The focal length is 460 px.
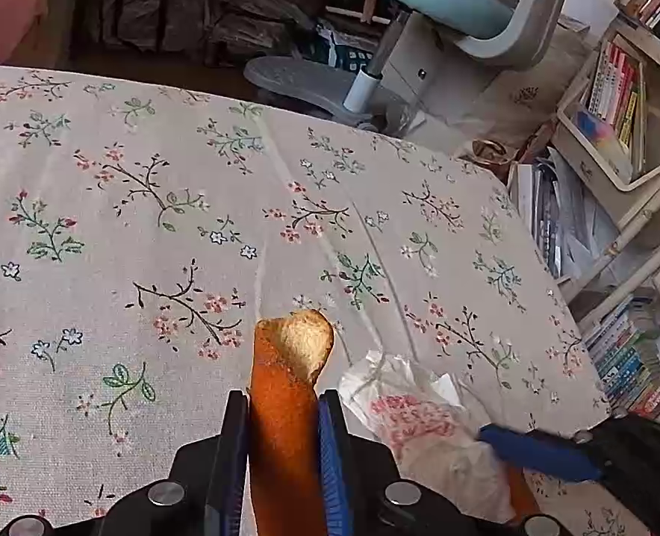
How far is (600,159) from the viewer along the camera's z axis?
74.1 centimetres

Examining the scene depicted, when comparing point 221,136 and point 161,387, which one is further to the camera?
point 221,136

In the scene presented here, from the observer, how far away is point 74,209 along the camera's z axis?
0.209m

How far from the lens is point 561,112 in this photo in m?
0.826

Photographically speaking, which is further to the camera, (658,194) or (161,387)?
(658,194)

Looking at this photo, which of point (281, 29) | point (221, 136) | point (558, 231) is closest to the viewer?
point (221, 136)

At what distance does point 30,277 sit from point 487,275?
11.28 inches

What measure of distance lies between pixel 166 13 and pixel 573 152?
1083 mm

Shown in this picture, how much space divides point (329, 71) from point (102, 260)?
1006 mm

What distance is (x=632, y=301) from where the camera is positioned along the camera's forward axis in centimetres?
75.4

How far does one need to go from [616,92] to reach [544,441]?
2.759ft

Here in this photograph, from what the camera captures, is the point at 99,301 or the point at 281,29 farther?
the point at 281,29

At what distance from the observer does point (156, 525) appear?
0.214ft

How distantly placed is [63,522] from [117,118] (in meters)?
0.240

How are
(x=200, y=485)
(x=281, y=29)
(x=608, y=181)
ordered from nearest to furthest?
(x=200, y=485) → (x=608, y=181) → (x=281, y=29)

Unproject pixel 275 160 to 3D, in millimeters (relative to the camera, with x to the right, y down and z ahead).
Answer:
(-36, -72, 302)

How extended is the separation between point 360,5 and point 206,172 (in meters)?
1.396

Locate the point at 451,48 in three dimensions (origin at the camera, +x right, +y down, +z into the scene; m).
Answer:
(0.275, -0.478, 0.906)

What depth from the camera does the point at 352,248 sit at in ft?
0.912

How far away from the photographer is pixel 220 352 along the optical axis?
196 millimetres

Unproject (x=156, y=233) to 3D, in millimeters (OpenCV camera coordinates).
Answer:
(-88, -18, 223)

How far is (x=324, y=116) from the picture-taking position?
961 mm

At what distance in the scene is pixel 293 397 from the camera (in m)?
0.112
